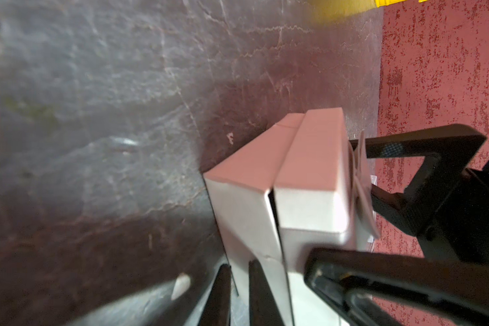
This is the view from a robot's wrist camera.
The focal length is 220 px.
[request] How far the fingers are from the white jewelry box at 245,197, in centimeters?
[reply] Around 3.8 centimeters, I'd say.
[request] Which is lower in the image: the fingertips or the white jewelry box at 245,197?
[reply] The fingertips are lower in the image.
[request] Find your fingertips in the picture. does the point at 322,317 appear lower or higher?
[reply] In the picture, the point at 322,317 appears lower than the fingertips.
